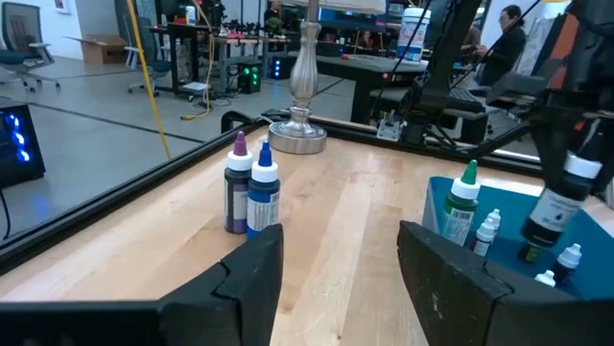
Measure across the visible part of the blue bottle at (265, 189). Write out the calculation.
Real size ≈ 3.2 cm
Opposite edges: (248, 189), (279, 189)
Size in pixels = 279 - 248 = 31 px
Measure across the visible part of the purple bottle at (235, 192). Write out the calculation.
Real size ≈ 11.8 cm
Opposite edges: (232, 232), (242, 132)
Size in pixels = sqrt((242 - 232)^2 + (232 - 132)^2) = 100 px
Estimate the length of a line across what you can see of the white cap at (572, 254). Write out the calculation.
Real size ≈ 2.3 cm
Opposite edges: (563, 265), (579, 248)
Size in pixels = sqrt((579 - 563)^2 + (265 - 248)^2) = 23 px
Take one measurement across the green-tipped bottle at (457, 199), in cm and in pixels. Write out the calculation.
Real size ≈ 3.0 cm
Opposite edges: (447, 196), (476, 205)
Size in pixels = sqrt((476 - 447)^2 + (205 - 196)^2) = 30 px
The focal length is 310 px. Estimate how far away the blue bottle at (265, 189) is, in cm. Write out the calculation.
Distance from the camera = focal length * real size / size in pixels = 310 * 3.2 / 31 = 32.0 cm
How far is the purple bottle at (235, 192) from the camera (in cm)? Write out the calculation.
Distance from the camera = focal length * real size / size in pixels = 310 * 11.8 / 100 = 36.6 cm
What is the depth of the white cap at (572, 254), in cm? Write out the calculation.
Distance from the camera = focal length * real size / size in pixels = 310 * 2.3 / 23 = 31.0 cm
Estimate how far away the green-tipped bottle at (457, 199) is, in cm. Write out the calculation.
Distance from the camera = focal length * real size / size in pixels = 310 * 3.0 / 30 = 31.0 cm
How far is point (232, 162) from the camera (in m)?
0.34
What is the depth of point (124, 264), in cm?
30.0
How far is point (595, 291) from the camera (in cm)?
31.4
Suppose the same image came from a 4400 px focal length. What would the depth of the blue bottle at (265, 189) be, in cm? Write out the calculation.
Distance from the camera = focal length * real size / size in pixels = 4400 * 3.2 / 31 = 454.2 cm
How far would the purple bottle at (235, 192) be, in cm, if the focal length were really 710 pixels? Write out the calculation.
Distance from the camera = focal length * real size / size in pixels = 710 * 11.8 / 100 = 83.8 cm
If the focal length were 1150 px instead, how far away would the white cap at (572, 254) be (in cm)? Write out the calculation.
Distance from the camera = focal length * real size / size in pixels = 1150 * 2.3 / 23 = 115.0 cm
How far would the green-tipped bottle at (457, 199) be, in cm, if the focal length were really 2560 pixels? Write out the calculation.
Distance from the camera = focal length * real size / size in pixels = 2560 * 3.0 / 30 = 256.0 cm
